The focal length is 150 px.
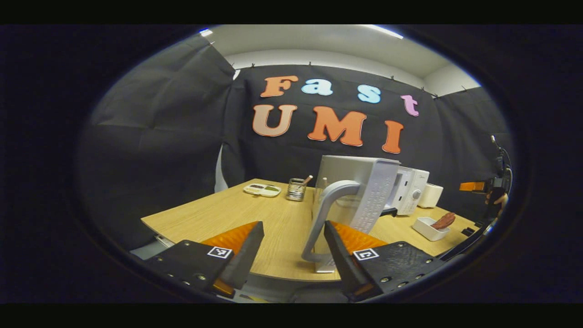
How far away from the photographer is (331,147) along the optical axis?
917 mm

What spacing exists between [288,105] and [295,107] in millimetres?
63

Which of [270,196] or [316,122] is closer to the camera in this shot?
[270,196]

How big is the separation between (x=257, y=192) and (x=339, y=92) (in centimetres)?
94.3

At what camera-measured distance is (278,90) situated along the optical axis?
0.985 m

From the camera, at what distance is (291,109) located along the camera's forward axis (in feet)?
3.138

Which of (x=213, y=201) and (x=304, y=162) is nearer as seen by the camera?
(x=213, y=201)

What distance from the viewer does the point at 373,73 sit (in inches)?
35.96

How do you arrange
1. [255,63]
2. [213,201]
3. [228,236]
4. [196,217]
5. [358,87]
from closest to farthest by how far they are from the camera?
[228,236] < [196,217] < [213,201] < [358,87] < [255,63]

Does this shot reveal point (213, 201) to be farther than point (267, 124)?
No

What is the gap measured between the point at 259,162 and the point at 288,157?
0.223 m

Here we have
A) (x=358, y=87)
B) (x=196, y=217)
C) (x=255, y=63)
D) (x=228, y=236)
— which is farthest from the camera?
(x=255, y=63)

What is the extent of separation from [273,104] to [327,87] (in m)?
0.442

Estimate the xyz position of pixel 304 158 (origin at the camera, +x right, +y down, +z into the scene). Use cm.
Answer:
(8.7, -6.6, 95.9)

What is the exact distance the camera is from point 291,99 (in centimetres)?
96.0

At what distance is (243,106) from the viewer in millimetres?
1077

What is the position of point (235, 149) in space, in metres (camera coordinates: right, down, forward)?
(-0.455, -0.160, 1.112)

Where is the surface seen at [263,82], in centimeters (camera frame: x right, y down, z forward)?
(-23.0, -80.6, 101.4)

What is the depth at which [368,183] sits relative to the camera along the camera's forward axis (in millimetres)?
124

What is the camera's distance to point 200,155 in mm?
881

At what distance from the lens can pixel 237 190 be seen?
2.103 ft

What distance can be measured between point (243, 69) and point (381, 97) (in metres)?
1.266

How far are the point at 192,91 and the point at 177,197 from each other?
0.802m
